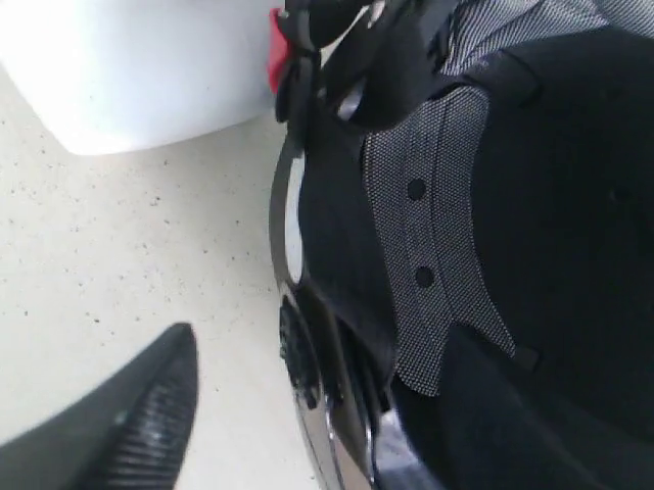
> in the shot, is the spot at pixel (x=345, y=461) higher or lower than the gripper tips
lower
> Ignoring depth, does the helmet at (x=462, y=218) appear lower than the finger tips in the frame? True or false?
false
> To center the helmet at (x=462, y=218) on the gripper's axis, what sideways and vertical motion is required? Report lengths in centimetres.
8.2 cm right and 2.8 cm down
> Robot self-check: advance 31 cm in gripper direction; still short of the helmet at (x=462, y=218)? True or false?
false
